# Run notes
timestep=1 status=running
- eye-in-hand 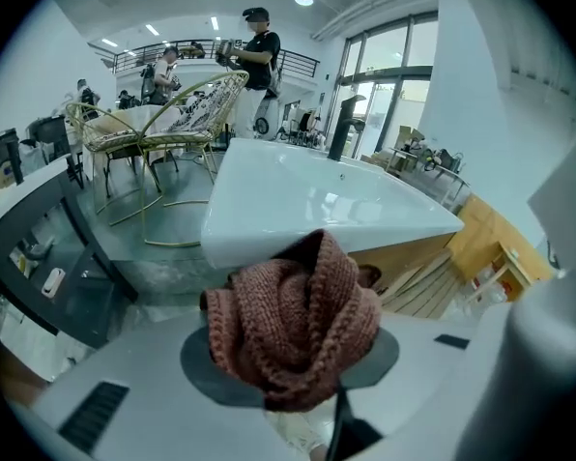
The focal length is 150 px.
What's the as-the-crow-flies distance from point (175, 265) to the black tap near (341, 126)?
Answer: 31.7 in.
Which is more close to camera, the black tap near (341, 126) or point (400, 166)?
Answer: The black tap near (341, 126).
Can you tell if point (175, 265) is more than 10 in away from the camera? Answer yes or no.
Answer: Yes.
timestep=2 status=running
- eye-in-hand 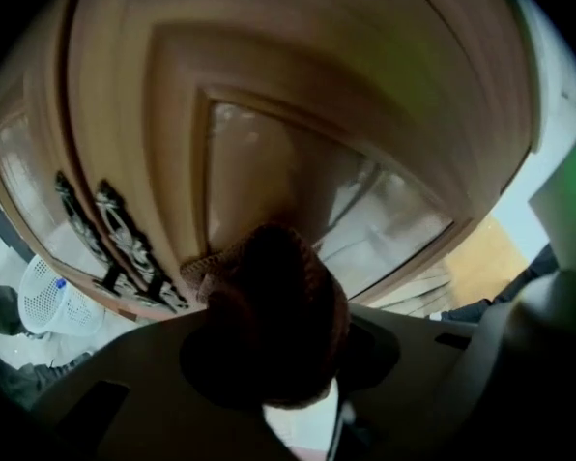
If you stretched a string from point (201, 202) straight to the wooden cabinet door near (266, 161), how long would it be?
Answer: 2.3 in.
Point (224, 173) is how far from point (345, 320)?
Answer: 4.8 in.
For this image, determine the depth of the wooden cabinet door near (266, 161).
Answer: 3.4 in.
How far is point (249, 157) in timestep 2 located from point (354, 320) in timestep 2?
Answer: 4.9 in.
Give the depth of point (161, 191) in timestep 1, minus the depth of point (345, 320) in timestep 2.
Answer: 33.1 in.
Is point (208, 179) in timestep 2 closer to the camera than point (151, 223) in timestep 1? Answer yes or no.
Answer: Yes.
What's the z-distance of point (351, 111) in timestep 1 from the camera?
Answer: 12.3 in.
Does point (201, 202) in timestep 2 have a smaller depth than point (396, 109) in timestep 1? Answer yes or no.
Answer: Yes.
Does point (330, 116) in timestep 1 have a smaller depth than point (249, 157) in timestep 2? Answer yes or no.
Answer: No.
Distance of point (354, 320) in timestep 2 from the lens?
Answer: 3.2 in.
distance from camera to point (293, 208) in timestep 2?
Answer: 4.1 in.
